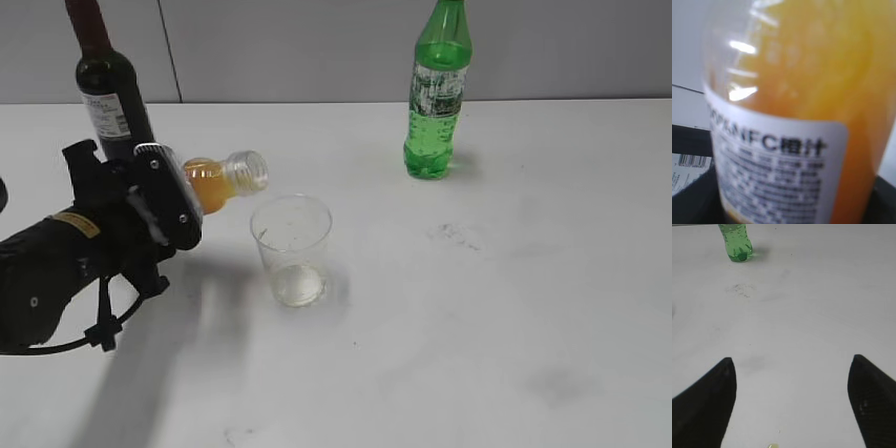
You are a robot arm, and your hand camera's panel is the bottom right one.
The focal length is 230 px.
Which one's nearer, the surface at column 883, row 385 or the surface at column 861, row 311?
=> surface at column 883, row 385
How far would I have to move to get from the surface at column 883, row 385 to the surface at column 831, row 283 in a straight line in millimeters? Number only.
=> 413
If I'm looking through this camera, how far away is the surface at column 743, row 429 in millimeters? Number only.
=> 328
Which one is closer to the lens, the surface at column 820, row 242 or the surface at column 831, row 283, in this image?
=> surface at column 831, row 283
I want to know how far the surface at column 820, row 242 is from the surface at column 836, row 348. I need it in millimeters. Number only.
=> 309
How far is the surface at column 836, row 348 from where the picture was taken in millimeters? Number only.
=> 385
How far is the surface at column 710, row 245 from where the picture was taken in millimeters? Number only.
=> 594
